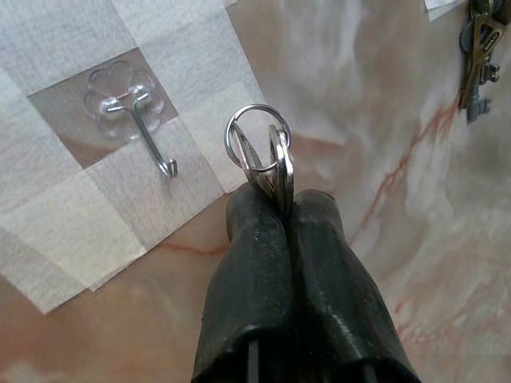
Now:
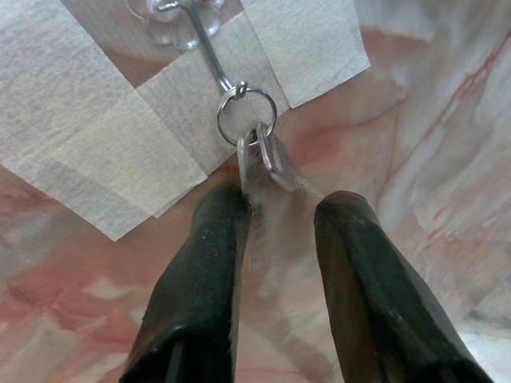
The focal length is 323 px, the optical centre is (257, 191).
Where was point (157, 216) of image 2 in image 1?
[93, 289]
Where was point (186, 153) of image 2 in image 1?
[126, 228]
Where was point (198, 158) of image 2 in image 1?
[138, 233]
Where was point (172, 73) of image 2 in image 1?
[117, 159]
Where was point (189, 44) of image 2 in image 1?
[133, 137]
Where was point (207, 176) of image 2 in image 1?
[146, 251]
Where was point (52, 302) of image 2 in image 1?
out of view
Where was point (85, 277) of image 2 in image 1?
[4, 357]
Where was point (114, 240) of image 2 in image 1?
[44, 313]
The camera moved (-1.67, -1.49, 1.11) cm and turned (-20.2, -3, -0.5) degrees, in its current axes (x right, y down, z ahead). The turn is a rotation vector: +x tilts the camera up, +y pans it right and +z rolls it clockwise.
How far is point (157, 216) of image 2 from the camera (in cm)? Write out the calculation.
Match in image 1: (93, 289)
Lens distortion: small
Without the rotation = (93, 289) rotated by (20.2, 3, 0.5) degrees = (120, 170)
Disparity in y = 170 - 216 = -46 px
Pixels from centre = 170 - 191 = -21 px
Depth = (focal length × move down - pixels from centre × move ahead) / disparity = (323 × (-1.49) - (-21) × 1.11) / (-46) = (-481.27 - (-23.31)) / (-46) = -457.96 / (-46) = 10.0 cm
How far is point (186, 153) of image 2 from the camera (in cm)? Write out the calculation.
Match in image 1: (126, 228)
Lens distortion: small
Without the rotation = (126, 228) rotated by (20.2, 3, 0.5) degrees = (143, 112)
Disparity in x = 143 - 186 = -43 px
Pixels from centre = 143 - 257 = -114 px
Depth = (focal length × move right - pixels from centre × move ahead) / disparity = (323 × (-1.67) - (-114) × 1.11) / (-43) = (-539.41 - (-126.54)) / (-43) = -412.87 / (-43) = 9.6 cm
